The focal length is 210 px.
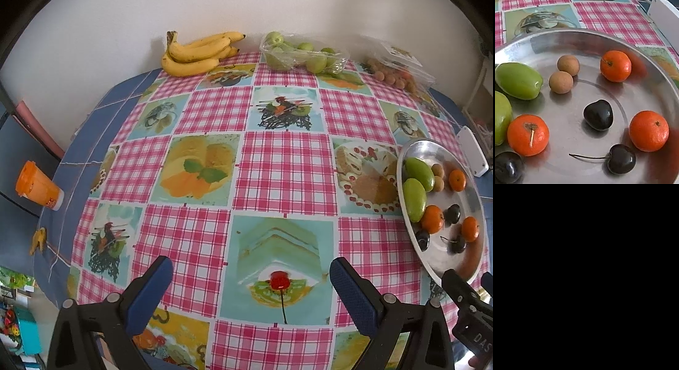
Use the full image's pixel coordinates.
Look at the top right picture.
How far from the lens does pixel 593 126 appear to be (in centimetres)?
19.6

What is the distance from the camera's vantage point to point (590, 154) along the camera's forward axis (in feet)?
0.619

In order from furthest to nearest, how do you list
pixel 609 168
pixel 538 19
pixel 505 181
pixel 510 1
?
pixel 510 1, pixel 538 19, pixel 609 168, pixel 505 181

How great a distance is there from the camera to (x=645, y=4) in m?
0.396

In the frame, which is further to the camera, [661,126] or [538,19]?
[538,19]

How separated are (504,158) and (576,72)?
124mm

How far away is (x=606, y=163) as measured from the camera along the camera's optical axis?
0.185 meters

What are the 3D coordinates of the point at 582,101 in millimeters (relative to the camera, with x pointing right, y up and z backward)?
(-5, -10, -225)

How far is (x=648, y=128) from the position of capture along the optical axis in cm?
18.0

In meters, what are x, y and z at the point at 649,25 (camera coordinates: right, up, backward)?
(0.112, 0.122, -0.346)

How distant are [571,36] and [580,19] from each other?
0.288ft

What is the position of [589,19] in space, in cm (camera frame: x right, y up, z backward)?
(0.8, 12.0, -32.6)

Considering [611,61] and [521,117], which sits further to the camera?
[611,61]

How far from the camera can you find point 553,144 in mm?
190

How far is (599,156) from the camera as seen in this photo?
0.189m

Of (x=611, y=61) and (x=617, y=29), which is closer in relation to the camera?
(x=611, y=61)

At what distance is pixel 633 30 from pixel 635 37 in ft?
0.065

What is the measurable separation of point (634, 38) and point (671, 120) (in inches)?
6.12

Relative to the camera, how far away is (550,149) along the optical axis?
186mm

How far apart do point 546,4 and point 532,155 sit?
0.909ft

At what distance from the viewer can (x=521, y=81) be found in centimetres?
19.6

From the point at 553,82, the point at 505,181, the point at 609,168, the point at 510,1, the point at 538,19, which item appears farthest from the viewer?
the point at 510,1

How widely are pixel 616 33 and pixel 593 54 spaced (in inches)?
3.24
